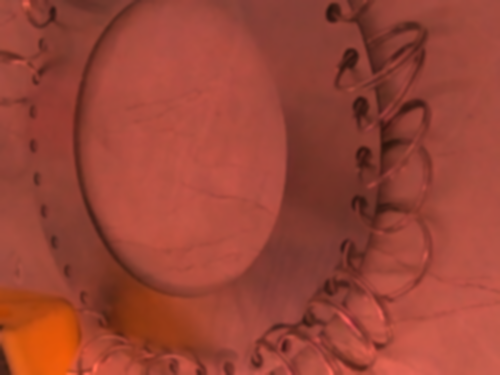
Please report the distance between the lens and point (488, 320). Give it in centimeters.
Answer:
About 15.4 cm.
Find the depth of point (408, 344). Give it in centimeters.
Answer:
About 16.6 cm.
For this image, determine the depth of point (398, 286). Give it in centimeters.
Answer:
About 16.7 cm.
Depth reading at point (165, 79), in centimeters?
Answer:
About 21.1 cm.
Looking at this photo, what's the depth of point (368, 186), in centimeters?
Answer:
About 17.0 cm.
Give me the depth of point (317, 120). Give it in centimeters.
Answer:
About 17.8 cm.
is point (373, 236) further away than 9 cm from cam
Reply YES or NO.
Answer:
YES.
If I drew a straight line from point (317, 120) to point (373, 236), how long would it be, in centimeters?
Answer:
About 3.3 cm.
